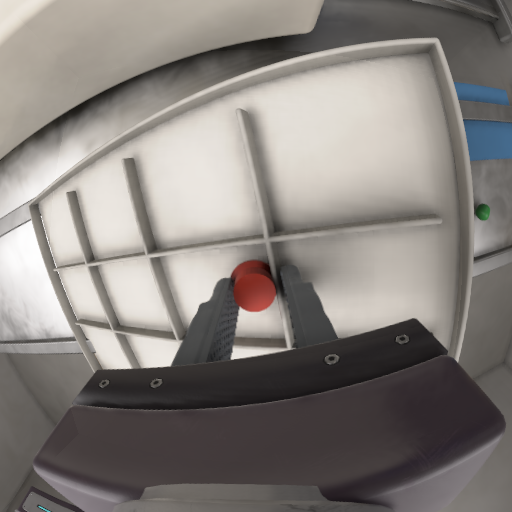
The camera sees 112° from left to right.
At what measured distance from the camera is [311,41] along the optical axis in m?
0.243

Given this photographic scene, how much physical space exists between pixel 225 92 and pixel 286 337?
0.177 m

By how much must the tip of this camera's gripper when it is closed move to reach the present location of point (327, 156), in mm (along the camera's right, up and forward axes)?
(41, 83, -36)

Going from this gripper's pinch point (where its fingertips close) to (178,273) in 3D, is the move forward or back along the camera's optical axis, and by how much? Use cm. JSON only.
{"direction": "forward", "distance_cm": 3.8}

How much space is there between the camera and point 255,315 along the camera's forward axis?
207 millimetres

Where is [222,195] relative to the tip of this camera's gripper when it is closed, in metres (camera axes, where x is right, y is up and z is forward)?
(-0.026, 0.065, -0.001)

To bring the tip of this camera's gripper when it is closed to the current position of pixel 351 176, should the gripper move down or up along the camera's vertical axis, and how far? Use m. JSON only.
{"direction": "up", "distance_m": 0.070}

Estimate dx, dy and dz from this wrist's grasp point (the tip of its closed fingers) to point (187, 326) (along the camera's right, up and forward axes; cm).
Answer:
(-6.9, -4.6, 5.7)

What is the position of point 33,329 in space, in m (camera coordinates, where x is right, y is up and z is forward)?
(-0.435, -0.144, 0.369)

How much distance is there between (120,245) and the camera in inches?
9.49

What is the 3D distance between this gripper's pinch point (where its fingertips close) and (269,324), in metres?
0.040

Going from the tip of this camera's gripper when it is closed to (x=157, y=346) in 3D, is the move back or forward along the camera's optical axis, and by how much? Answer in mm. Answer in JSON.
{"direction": "forward", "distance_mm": 90}

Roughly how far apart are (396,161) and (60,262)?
0.413 m

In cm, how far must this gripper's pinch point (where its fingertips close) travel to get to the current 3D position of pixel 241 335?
6.1

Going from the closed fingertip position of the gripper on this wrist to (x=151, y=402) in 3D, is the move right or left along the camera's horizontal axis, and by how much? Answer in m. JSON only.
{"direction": "left", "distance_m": 0.031}

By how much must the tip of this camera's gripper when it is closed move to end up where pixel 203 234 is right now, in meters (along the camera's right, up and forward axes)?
(-0.043, 0.039, 0.015)

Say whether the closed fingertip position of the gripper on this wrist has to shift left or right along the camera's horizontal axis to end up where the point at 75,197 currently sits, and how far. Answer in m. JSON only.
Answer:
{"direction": "left", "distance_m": 0.207}

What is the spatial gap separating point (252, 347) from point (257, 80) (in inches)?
7.64

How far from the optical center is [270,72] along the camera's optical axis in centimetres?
12.9

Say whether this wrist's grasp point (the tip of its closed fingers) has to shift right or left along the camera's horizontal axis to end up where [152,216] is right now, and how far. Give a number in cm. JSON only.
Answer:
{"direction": "left", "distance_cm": 9.2}
